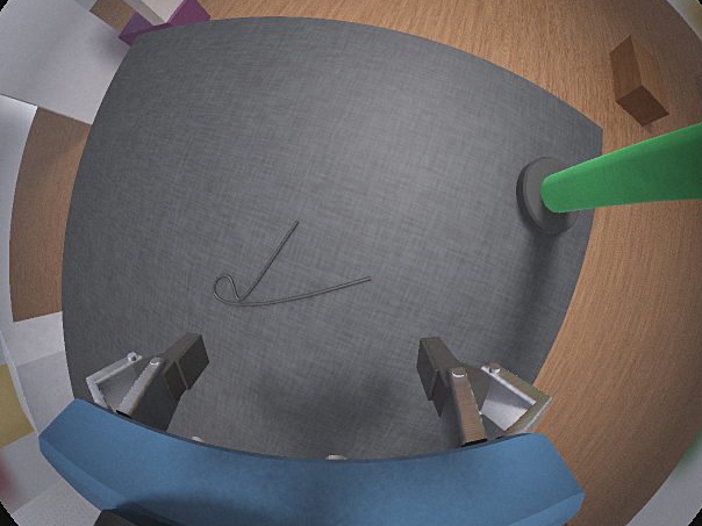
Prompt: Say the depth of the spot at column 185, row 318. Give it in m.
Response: 0.318 metres from the camera.

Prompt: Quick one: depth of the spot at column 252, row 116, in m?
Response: 0.287 metres, roughly.

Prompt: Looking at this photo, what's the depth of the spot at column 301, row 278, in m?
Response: Depth: 0.294 metres.

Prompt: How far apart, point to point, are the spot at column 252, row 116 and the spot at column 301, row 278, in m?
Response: About 0.212 metres, straight-line.

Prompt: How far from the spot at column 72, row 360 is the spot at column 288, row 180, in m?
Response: Looks like 0.748 metres.

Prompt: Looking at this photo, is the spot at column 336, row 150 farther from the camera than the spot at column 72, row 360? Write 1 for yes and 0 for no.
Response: 0

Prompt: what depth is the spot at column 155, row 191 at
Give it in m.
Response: About 0.312 metres from the camera.

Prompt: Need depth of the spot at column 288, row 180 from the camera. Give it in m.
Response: Somewhere near 0.287 metres.

